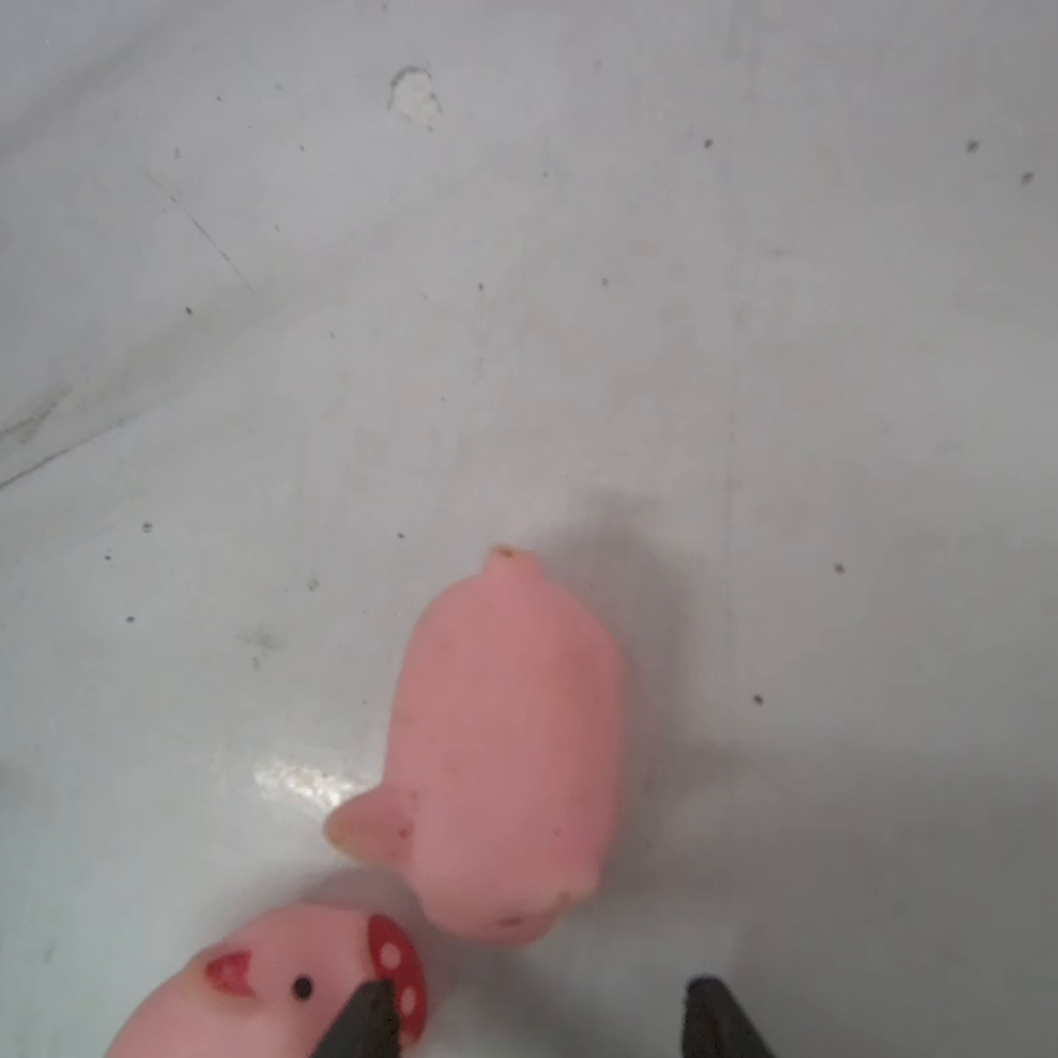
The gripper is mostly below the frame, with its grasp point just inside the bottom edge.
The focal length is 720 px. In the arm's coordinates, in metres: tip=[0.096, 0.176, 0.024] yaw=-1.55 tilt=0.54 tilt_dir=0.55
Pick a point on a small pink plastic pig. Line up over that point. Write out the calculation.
Small pink plastic pig: pixel (485, 817)
Going straight down, the gripper lands at: (553, 963)
Offset right in the picture ≈ -0.001 m
Offset up in the picture ≈ 0.027 m
Picture right, in the arm's axes = (cos(yaw), sin(yaw)) = (cos(-1.55), sin(-1.55)) = (0.021, -1.000)
Picture up, in the arm's axes = (-sin(yaw), cos(yaw)) = (1.000, 0.021)
Move = offset right * picture right + offset up * picture up = -0.001 * (0.021, -1.000) + 0.027 * (1.000, 0.021) = (0.027, 0.002) m
Goal = tip + move = (0.096, 0.176) + (0.027, 0.002) = (0.123, 0.178) m
Distance to move = sqrt(0.027^2 + 0.002^2) = 0.027 m
Lined up to begin with (within 0.02 m)? 0.027 >= 0.02, so no
